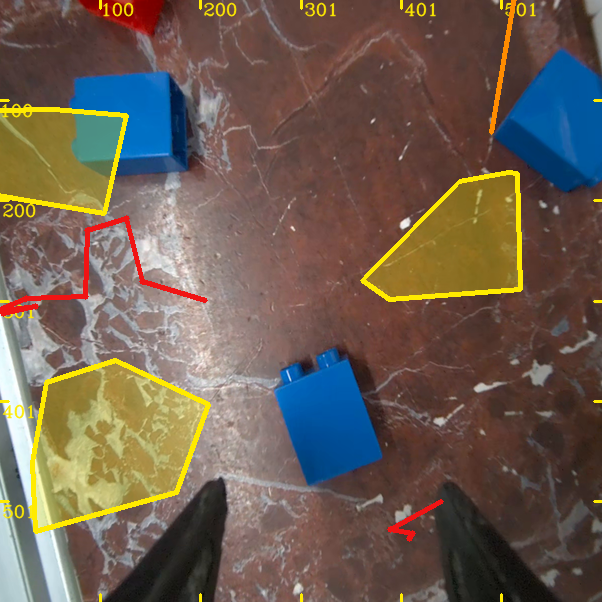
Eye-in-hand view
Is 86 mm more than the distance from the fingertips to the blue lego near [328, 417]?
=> yes
